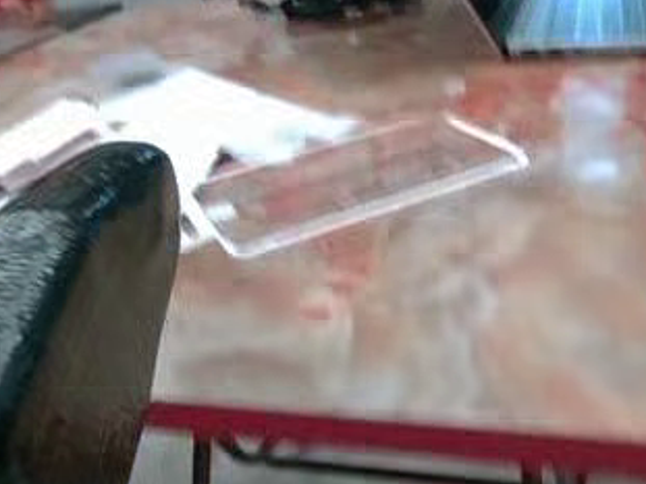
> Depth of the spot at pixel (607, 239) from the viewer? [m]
0.407 metres.
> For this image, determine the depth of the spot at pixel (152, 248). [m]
0.091 metres.
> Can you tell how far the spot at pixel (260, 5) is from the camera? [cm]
106.6 centimetres.
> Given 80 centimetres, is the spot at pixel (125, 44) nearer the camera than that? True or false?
False.
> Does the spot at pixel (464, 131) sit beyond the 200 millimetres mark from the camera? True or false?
True.
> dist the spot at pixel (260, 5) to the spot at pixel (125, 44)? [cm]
17.9 centimetres.
